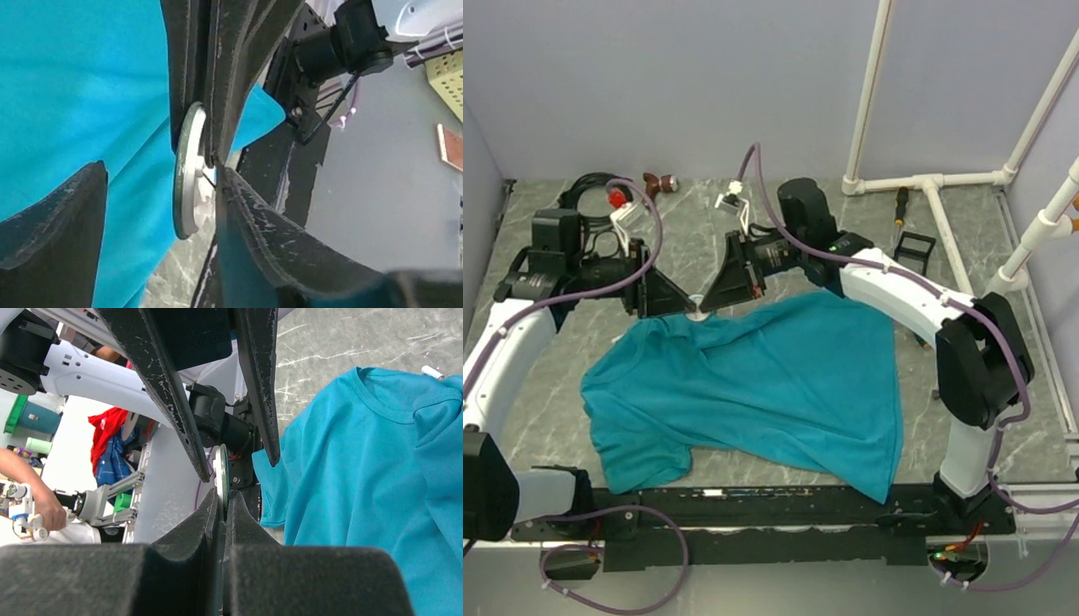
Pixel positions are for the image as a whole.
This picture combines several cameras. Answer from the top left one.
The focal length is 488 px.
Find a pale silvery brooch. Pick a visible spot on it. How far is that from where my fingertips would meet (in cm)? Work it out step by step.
Where the fingertips would meet: pixel (160, 176), depth ≈ 14.9 cm
Pale silvery brooch: pixel (191, 184), depth ≈ 14.1 cm
Ahead = object depth - fingertip depth = 14.1 - 14.9 = -0.8 cm
Right of the fingertips ≈ 0.9 cm
Down from the fingertips ≈ 0.1 cm
Distance = sqrt(ahead^2 + right^2 + down^2) = sqrt((-0.8)^2 + 0.9^2 + 0.1^2) = 1.2 cm
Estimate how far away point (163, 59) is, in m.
0.492
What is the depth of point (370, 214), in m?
0.665
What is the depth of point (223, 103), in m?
0.144
